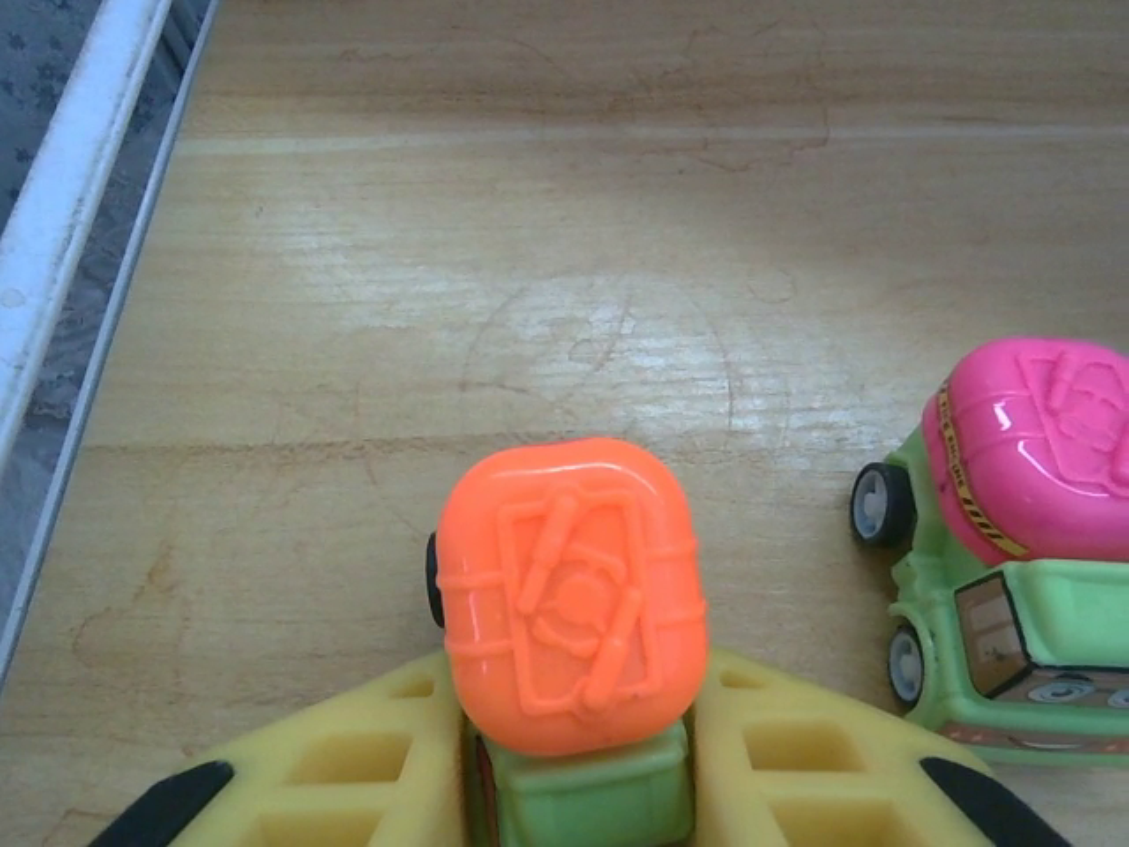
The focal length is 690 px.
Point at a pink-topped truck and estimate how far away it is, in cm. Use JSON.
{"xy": [1001, 502], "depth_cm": 8.0}
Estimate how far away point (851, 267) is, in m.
0.132
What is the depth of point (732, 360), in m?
0.123
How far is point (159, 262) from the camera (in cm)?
13.2
